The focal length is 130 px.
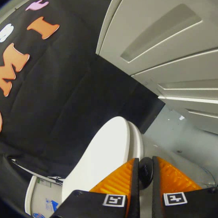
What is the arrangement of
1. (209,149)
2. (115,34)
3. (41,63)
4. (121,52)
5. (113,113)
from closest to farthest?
(115,34), (121,52), (209,149), (41,63), (113,113)

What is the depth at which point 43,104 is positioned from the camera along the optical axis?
2.967ft

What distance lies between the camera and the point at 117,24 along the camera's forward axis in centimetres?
16.5

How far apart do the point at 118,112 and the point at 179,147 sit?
0.560 m

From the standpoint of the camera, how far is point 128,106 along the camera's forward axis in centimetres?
103.5

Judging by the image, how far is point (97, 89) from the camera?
37.28 inches

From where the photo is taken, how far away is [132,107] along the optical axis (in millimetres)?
1043

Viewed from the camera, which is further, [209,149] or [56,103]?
[56,103]

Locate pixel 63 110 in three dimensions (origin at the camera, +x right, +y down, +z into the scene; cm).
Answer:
(-34.4, 1.0, 94.9)

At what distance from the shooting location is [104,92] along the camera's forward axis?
0.964m

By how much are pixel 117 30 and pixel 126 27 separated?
0.029 meters

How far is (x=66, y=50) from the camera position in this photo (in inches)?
32.37

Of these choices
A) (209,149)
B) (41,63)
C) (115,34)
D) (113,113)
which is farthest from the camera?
(113,113)

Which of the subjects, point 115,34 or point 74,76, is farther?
point 74,76

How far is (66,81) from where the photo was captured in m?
0.892

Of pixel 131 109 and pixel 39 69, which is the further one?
pixel 131 109

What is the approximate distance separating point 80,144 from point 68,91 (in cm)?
51.5

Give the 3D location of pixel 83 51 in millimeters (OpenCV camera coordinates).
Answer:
(-209, -460, 849)

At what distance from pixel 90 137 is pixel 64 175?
68.7 cm

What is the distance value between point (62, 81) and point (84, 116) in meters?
0.339

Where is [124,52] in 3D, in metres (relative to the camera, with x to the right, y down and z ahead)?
(0.026, -0.144, 0.263)

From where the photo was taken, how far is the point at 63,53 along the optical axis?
0.826 metres

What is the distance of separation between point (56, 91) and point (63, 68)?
188mm
